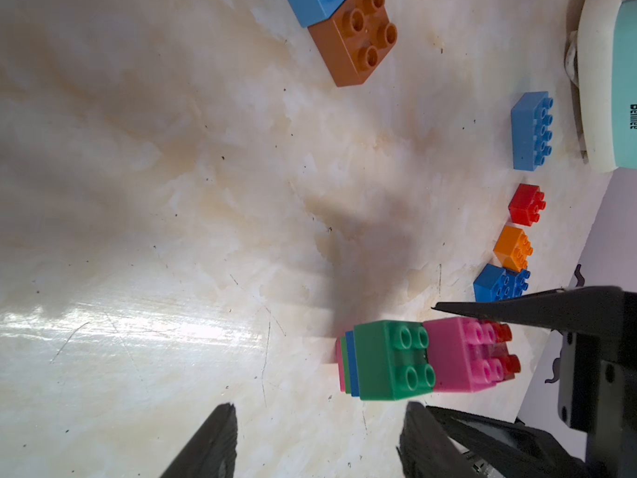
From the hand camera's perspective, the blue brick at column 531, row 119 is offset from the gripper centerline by 5.6 cm up.
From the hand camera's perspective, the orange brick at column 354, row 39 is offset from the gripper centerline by 10.3 cm up.
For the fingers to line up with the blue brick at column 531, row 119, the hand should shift 19.8 cm to the right.
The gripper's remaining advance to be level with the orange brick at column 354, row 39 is 10.5 cm.
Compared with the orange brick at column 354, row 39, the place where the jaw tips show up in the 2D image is lower.
